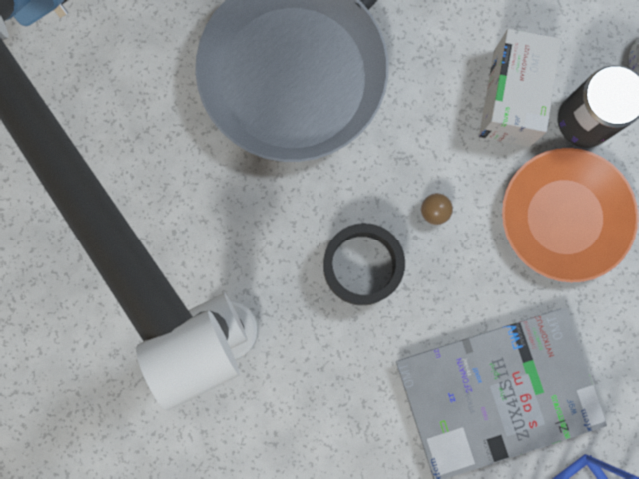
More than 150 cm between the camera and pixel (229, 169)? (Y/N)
N
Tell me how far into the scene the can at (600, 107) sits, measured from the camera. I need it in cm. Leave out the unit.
92.8
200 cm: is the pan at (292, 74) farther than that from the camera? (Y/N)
N
